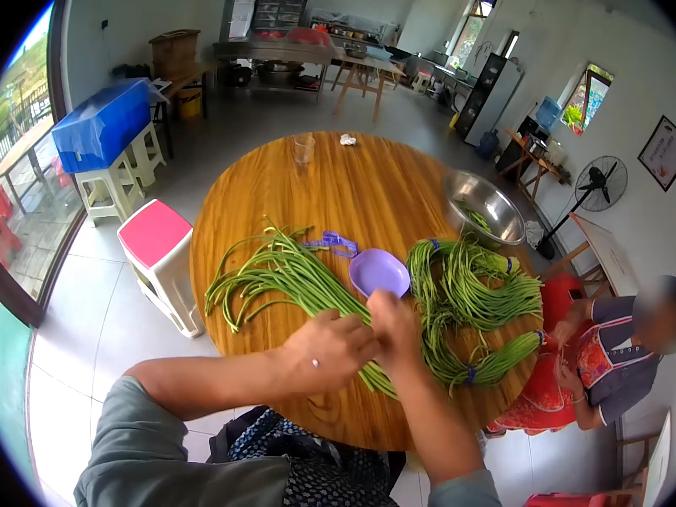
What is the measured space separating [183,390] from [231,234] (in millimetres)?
410

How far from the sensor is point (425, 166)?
1.003 meters

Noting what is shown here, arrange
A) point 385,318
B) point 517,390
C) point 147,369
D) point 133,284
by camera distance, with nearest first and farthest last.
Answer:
point 147,369 < point 385,318 < point 517,390 < point 133,284

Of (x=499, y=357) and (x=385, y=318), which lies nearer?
(x=385, y=318)

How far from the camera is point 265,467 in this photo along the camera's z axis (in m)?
0.230

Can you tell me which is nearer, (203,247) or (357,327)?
(357,327)

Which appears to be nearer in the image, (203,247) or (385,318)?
(385,318)

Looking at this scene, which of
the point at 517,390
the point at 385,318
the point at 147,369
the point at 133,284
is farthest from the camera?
the point at 133,284

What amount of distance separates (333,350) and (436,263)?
0.470m

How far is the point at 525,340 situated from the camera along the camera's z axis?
0.508 metres

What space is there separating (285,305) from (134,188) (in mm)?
1592

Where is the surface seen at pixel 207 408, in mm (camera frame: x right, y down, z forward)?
(-154, 177, 233)

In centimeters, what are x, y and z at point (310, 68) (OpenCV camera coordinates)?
(-45.0, -267.6, 305.8)

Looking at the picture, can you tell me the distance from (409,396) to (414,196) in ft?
2.176

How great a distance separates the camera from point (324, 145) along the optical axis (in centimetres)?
89.8

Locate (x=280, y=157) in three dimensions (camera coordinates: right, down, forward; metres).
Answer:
(-0.192, -0.314, 0.798)

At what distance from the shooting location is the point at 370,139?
3.310 feet

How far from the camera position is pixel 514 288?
630 millimetres

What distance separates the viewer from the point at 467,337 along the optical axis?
53.2 centimetres

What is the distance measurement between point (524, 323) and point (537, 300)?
0.361 feet

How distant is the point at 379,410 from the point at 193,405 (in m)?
0.318

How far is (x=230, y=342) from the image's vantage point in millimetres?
427

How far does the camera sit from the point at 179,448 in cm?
18.9
